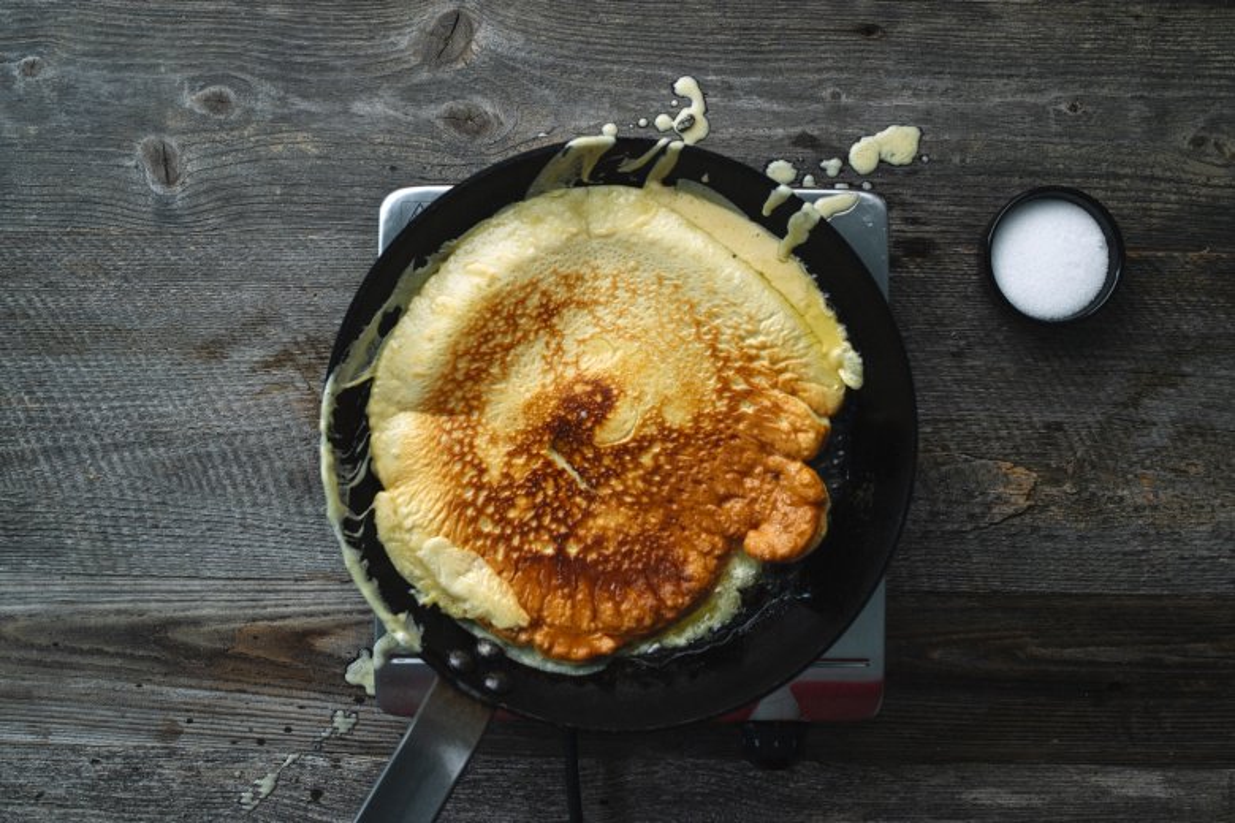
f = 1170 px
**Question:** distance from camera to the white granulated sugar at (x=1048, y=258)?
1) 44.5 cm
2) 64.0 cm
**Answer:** 2)

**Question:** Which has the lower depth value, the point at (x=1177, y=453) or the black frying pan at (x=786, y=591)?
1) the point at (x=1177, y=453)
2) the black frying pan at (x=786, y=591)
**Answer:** 2)

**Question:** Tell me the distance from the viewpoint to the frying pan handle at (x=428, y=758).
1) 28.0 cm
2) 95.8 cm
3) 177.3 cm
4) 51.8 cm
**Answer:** 4)

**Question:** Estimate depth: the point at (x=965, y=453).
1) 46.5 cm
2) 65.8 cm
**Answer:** 2)

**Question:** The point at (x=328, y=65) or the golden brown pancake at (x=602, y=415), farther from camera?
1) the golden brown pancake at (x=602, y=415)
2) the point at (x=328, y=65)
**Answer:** 2)

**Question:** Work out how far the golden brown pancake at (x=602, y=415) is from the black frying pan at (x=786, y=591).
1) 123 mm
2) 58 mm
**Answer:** 1)

